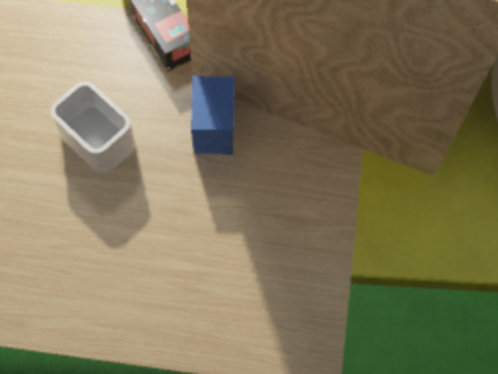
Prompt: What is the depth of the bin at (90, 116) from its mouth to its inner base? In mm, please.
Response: Roughly 48 millimeters.

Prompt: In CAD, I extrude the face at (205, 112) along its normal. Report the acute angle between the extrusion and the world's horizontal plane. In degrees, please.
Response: Roughly 90 deg.

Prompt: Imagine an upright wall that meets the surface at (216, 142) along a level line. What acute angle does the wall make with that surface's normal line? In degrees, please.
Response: Roughly 90 deg.

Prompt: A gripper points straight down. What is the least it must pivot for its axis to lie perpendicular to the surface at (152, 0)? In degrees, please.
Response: Roughly 0 deg.

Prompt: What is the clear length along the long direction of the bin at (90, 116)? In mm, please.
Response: Roughly 68 millimeters.

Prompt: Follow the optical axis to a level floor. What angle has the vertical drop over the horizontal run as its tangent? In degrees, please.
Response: Roughly 67 deg.

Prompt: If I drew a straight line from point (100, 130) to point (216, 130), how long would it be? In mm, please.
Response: Roughly 140 millimeters.

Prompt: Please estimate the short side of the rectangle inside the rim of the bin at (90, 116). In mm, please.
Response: Roughly 46 millimeters.

